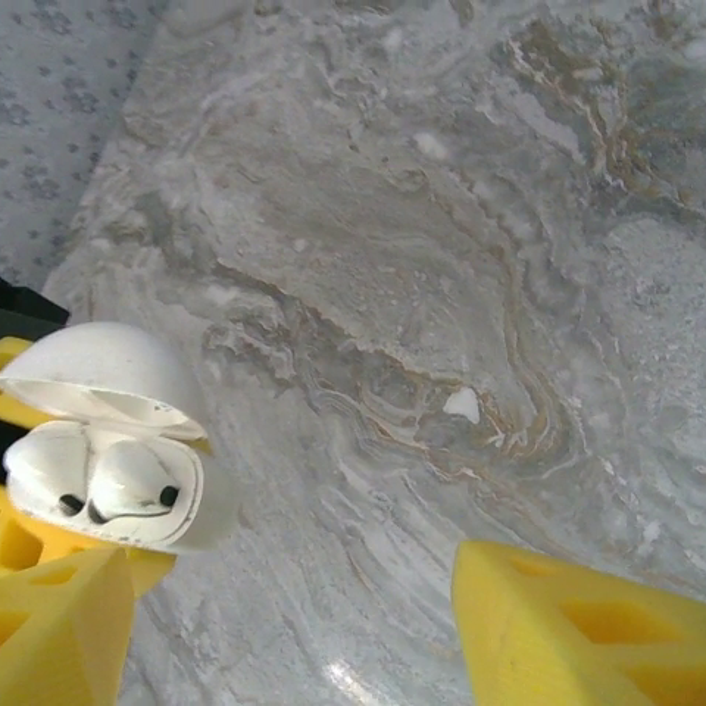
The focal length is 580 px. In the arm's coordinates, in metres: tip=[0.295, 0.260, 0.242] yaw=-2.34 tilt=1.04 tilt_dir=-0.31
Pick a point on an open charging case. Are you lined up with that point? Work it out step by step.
Open charging case: at (115, 494)
Spot straight below the gripper: (588, 595)
Error right in the image: about -0.026 m
Error up in the image: about 0.012 m
Image right, in the arm's axes = (cos(yaw), sin(yaw)) = (cos(-2.34), sin(-2.34)) = (-0.696, -0.718)
Image up, in the arm's axes = (-sin(yaw), cos(yaw)) = (0.718, -0.696)
Move = error right * image right + error up * image up = -0.026 * (-0.696, -0.718) + 0.012 * (0.718, -0.696) = (0.027, 0.010) m
Target = tip + move = (0.295, 0.260) + (0.027, 0.010) = (0.322, 0.270) m
Length of the move = sqrt(0.027^2 + 0.010^2) = 0.029 m
Lined up (within 0.02 m)? 0.029 >= 0.02, so no
